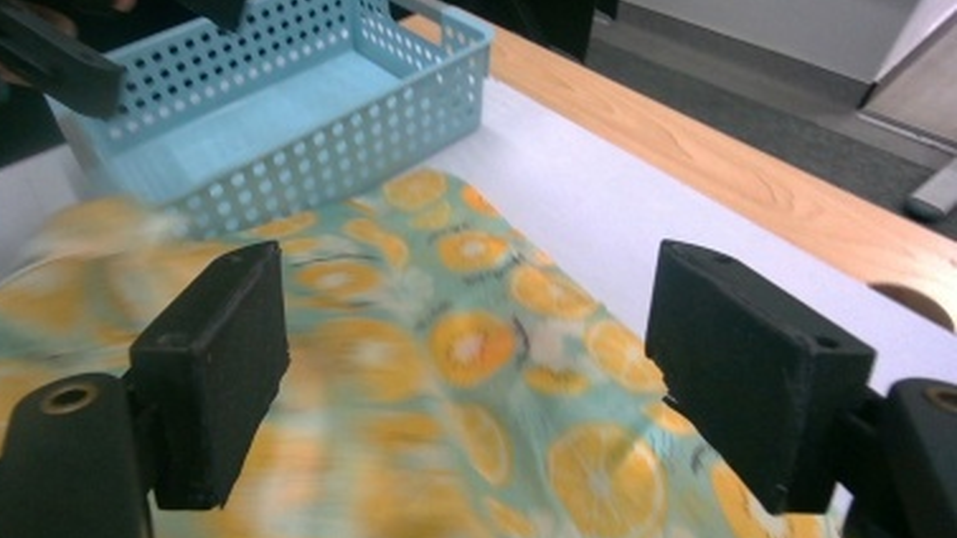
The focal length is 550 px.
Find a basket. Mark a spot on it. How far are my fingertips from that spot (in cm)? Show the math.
Where the fingertips would meet: at (460, 288), depth ≈ 11.2 cm
Basket: at (285, 110), depth ≈ 50.3 cm
Ahead = object depth − fingertip depth = 50.3 − 11.2 = 39.1 cm
Right of the fingertips ≈ -12.8 cm
Down from the fingertips ≈ -13.4 cm
Distance = √(ahead² + right² + down²) = √(39.1² + (-12.8)² + (-13.4)²) = 43.3 cm
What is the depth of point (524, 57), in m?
0.567
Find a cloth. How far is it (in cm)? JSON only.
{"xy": [473, 430], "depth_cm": 26.1}
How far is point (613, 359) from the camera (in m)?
0.275
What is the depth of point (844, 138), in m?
1.325
